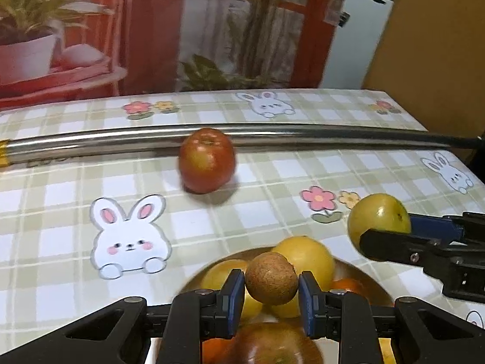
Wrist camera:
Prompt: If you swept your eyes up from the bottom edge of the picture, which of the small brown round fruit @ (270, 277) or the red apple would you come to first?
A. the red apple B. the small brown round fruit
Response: B.

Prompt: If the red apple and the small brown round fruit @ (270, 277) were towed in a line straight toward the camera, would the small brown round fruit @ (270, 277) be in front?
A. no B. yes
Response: B.

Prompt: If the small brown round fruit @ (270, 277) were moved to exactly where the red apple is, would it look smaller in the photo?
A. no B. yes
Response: B.

